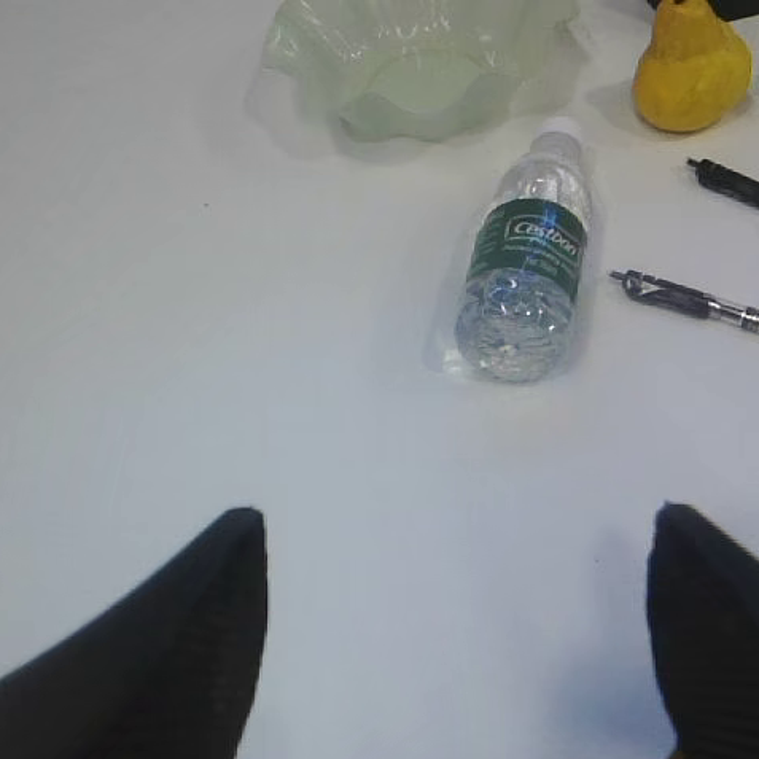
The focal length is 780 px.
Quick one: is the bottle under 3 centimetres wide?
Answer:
no
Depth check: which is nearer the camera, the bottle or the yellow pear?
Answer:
the bottle
